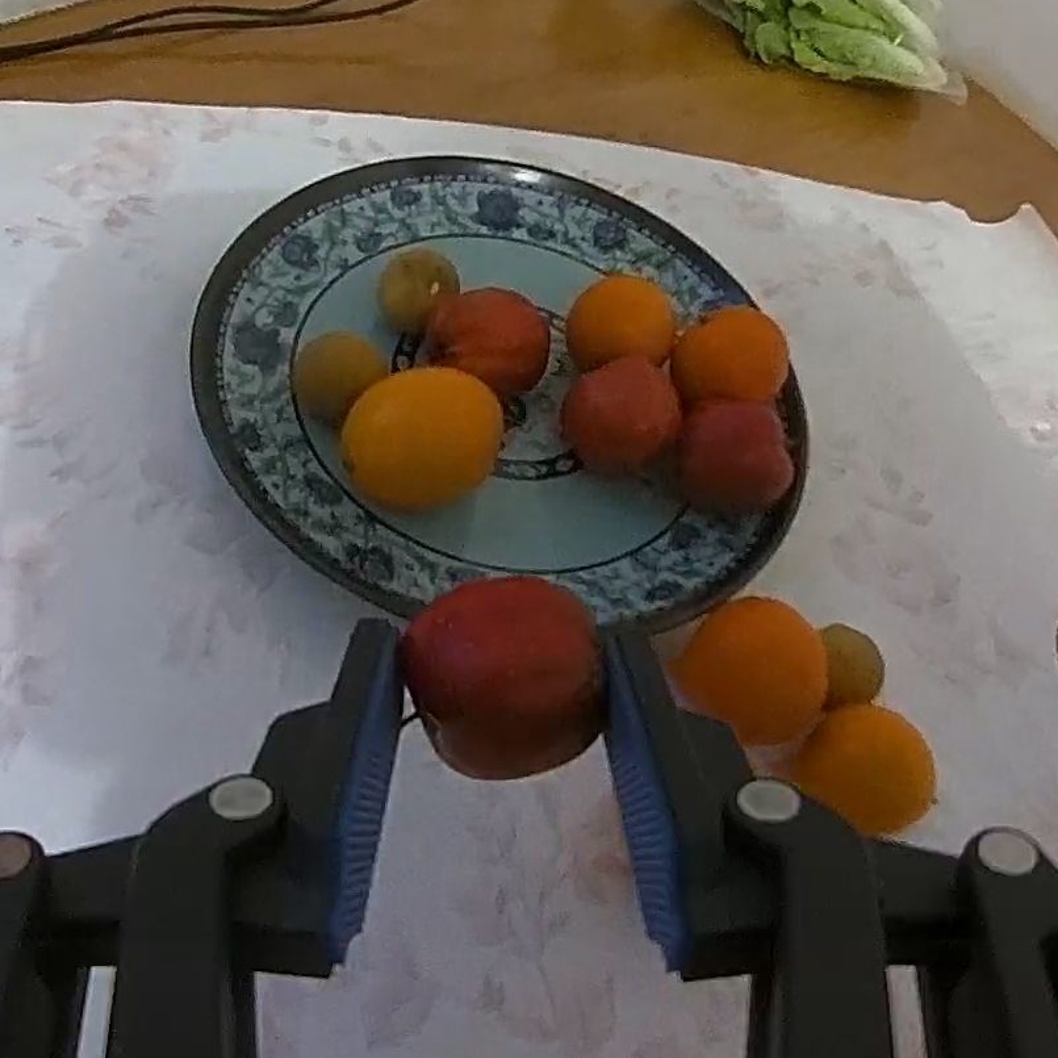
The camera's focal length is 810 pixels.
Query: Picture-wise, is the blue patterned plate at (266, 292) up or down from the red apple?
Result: Up
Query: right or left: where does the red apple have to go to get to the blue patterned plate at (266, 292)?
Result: Left
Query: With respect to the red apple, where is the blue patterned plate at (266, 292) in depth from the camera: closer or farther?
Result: Farther
